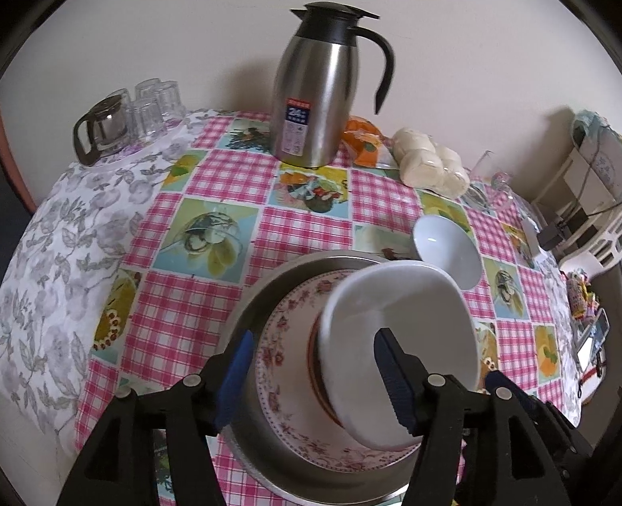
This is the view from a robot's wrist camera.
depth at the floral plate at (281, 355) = 0.187 m
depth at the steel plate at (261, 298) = 0.189 m
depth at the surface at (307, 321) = 0.212 m
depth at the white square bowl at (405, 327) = 0.171 m
